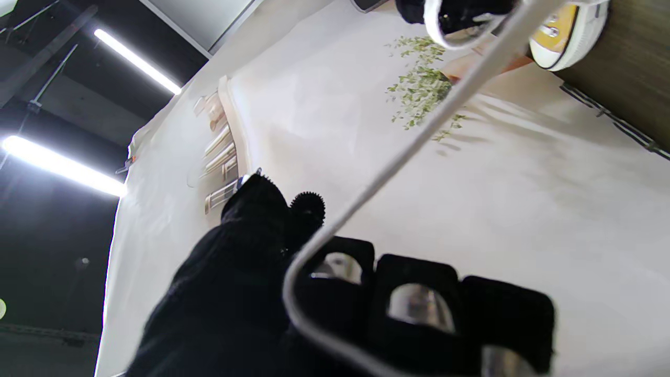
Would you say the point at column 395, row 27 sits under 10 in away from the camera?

No.

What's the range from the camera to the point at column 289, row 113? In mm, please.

About 610 mm.

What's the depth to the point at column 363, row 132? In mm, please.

About 503 mm.

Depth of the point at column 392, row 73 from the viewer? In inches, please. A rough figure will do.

About 21 in.

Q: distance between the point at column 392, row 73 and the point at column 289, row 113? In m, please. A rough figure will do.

About 0.22 m.

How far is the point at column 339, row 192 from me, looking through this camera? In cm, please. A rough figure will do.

About 47 cm.

